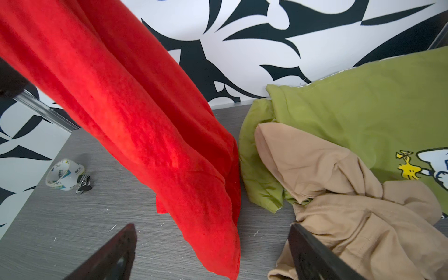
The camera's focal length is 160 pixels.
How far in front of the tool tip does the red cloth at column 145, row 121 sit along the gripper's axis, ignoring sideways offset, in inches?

1.6 in from the fingertips.

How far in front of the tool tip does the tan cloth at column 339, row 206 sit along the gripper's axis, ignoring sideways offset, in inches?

3.4 in from the fingertips.

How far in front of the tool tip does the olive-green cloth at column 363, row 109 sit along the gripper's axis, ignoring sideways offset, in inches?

8.9 in from the fingertips.

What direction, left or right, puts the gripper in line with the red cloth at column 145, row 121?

I'd say left.

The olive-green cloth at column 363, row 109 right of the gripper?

yep

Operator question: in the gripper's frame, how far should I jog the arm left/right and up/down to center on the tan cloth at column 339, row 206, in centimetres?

Move 17.1 cm to the right and 8.0 cm down.

